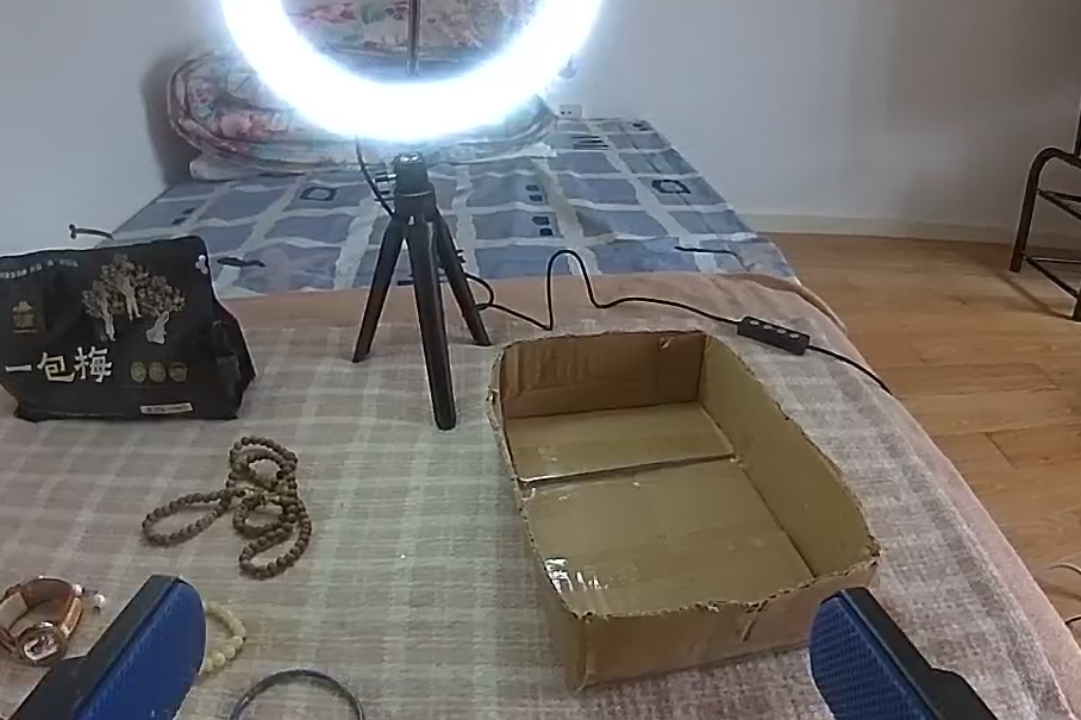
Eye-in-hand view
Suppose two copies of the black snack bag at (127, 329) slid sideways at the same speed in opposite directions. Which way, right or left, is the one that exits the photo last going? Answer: right
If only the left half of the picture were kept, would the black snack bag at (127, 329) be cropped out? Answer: no
